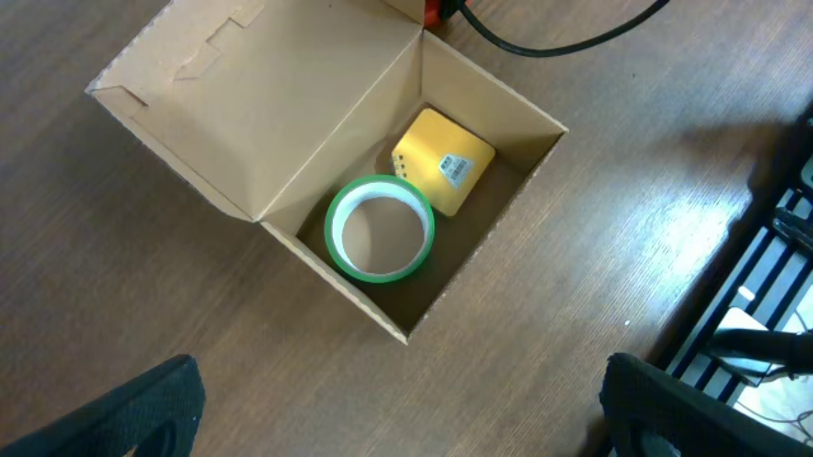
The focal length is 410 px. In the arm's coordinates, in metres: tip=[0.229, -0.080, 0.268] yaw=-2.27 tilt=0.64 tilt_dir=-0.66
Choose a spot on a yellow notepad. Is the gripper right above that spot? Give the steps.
Yellow notepad: pixel (441, 156)
Where the gripper would land: (414, 324)
Gap right in the image ≈ 0.024 m
Gap up in the image ≈ 0.151 m
Image right, in the arm's axes = (cos(yaw), sin(yaw)) = (cos(-2.27), sin(-2.27)) = (-0.644, -0.765)
Image up, in the arm's axes = (-sin(yaw), cos(yaw)) = (0.765, -0.644)
Move = gap right · image right + gap up · image up = 0.024 · (-0.644, -0.765) + 0.151 · (0.765, -0.644) = (0.100, -0.116) m
Goal = tip + move = (0.229, -0.080) + (0.100, -0.116) = (0.329, -0.196) m
Length of the move = √(0.100² + (-0.116)²) = 0.153 m
Lined up (within 0.02 m)? 0.153 ≥ 0.02, so no
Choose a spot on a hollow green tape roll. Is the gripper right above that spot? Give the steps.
Hollow green tape roll: pixel (376, 185)
Where the gripper would land: (414, 324)
Gap right in the image ≈ -0.031 m
Gap up in the image ≈ 0.112 m
Image right, in the arm's axes = (cos(yaw), sin(yaw)) = (cos(-2.27), sin(-2.27)) = (-0.644, -0.765)
Image up, in the arm's axes = (-sin(yaw), cos(yaw)) = (0.765, -0.644)
Move = gap right · image right + gap up · image up = -0.031 · (-0.644, -0.765) + 0.112 · (0.765, -0.644) = (0.106, -0.048) m
Goal = tip + move = (0.229, -0.080) + (0.106, -0.048) = (0.335, -0.128) m
Length of the move = √(0.106² + (-0.048)²) = 0.116 m
Lined up (within 0.02 m)? 0.116 ≥ 0.02, so no
